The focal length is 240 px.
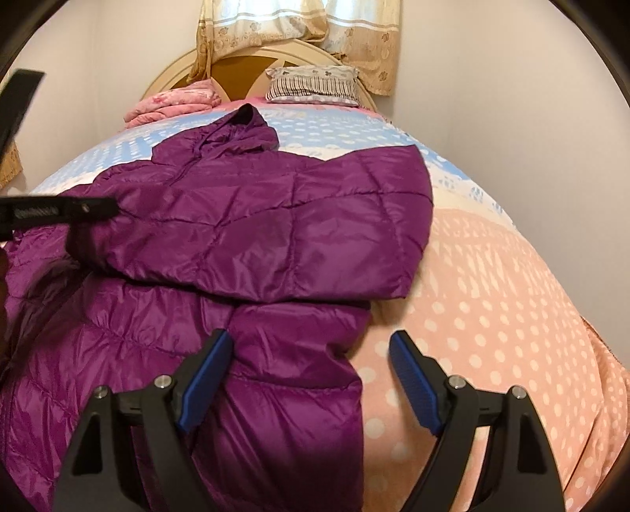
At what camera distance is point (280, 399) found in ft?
0.318

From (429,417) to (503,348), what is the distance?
0.118 meters

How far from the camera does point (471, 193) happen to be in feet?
1.230

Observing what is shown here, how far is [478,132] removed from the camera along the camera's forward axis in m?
1.108

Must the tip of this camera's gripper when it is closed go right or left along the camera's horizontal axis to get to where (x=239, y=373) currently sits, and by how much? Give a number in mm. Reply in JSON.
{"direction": "left", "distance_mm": 34}

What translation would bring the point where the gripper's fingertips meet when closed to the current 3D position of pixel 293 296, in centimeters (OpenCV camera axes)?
(-0.9, -2.1, 0.0)

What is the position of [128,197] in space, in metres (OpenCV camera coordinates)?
(-0.153, -0.061, 0.157)

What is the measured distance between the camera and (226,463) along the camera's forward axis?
0.241 ft

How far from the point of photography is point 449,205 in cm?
28.8

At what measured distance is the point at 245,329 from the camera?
0.118m

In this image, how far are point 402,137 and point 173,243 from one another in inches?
29.15

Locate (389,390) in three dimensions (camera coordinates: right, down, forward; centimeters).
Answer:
(4.3, 6.4, 11.0)

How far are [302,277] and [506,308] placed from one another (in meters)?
0.177

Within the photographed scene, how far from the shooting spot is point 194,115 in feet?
3.026

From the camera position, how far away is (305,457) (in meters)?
0.079

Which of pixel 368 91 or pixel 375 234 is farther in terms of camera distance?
pixel 368 91

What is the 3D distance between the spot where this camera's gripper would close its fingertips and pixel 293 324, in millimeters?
16

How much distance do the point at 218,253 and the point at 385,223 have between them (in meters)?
0.107

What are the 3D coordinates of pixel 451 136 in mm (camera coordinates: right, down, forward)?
(1136, -1049, 1443)

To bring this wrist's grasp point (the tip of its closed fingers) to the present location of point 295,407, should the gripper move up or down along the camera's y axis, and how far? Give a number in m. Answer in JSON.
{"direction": "down", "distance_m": 0.025}

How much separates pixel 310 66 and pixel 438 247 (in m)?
1.659

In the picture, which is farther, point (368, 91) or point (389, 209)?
point (368, 91)

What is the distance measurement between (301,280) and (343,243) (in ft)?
0.108

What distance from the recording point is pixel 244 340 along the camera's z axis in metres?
0.114

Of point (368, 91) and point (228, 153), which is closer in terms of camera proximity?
point (228, 153)

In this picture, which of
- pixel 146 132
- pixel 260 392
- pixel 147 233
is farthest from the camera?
pixel 146 132

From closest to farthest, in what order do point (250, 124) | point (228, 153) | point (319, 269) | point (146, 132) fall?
point (319, 269), point (228, 153), point (250, 124), point (146, 132)
